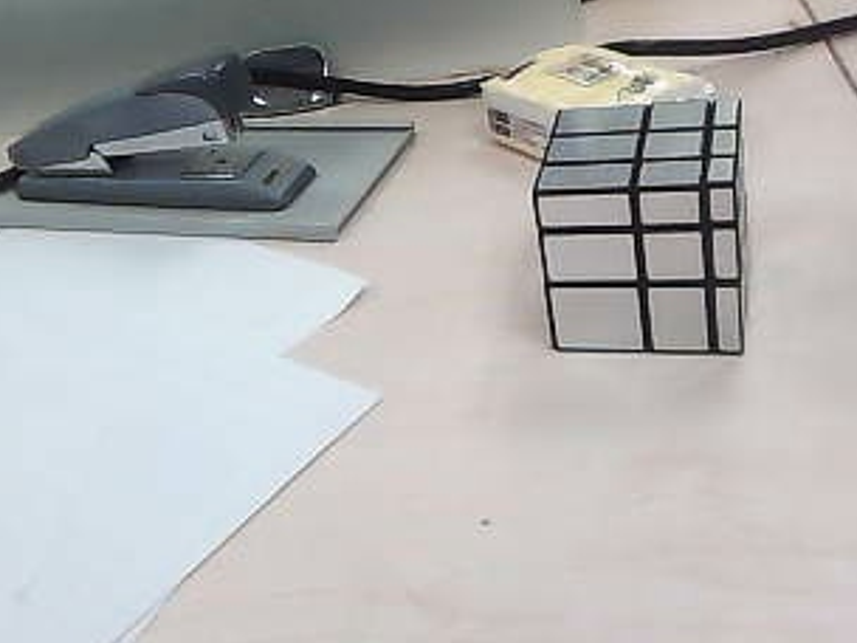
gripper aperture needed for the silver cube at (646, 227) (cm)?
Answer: The silver cube at (646, 227): about 5.8 cm.
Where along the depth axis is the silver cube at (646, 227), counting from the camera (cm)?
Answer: It's about 36.7 cm away.
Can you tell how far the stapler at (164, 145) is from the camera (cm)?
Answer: 52.2 cm.
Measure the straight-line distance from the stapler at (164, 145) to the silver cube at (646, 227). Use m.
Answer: About 0.225 m, straight-line.
